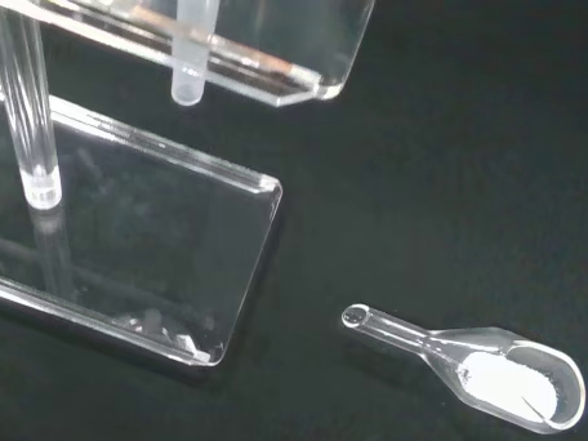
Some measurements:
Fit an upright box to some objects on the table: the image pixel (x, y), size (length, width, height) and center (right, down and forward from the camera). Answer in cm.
clear glass scoop: [535, 387], [10.3, 3.1, 2.1], [7.1, 6.2, 34.2] cm

